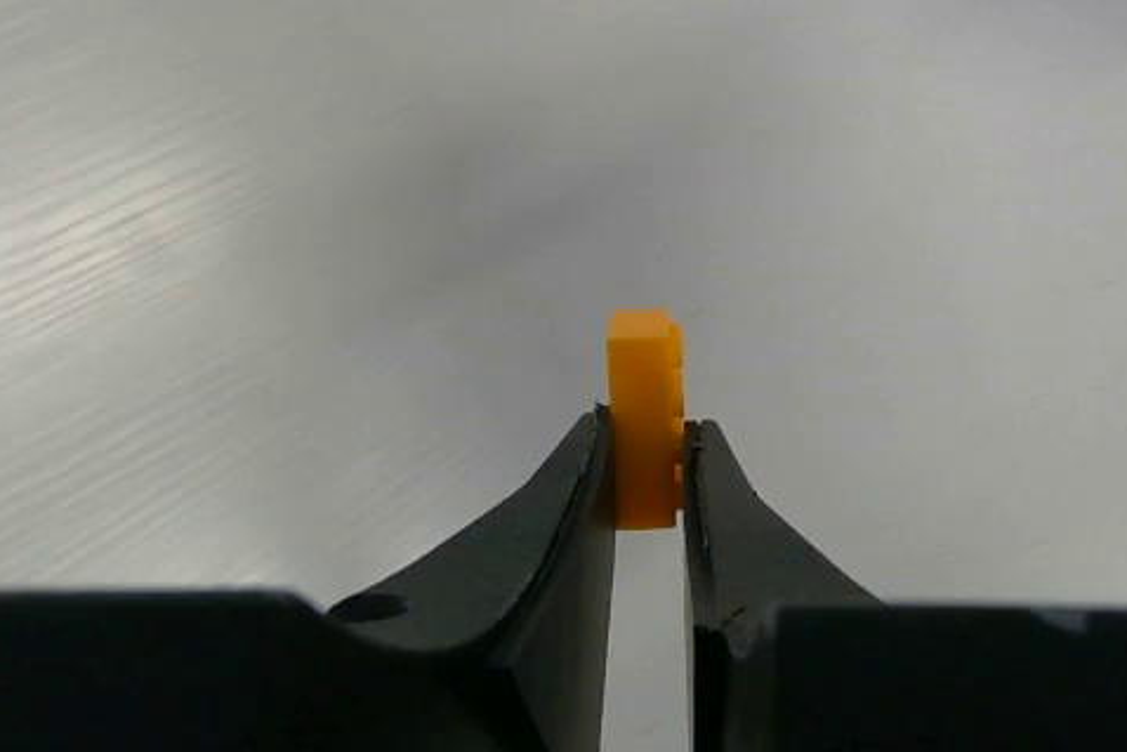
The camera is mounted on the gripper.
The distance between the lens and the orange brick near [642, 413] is 5.6 in.
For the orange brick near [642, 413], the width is 0.4 in.
